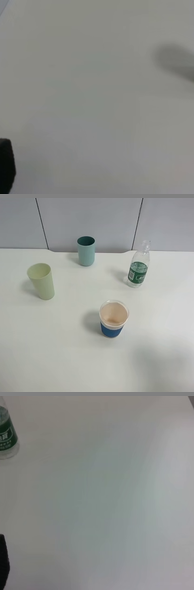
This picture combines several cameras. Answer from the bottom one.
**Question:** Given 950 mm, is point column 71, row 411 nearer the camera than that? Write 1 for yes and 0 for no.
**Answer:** 1

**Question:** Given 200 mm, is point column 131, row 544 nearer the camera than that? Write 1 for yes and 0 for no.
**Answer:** 0

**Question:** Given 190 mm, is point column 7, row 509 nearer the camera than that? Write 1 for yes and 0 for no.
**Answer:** 0

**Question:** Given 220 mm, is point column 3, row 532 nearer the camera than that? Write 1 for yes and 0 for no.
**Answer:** 0

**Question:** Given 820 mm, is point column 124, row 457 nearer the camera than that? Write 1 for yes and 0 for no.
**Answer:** 1

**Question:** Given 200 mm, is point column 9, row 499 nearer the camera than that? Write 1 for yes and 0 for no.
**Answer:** 0

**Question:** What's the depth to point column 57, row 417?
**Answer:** about 540 mm

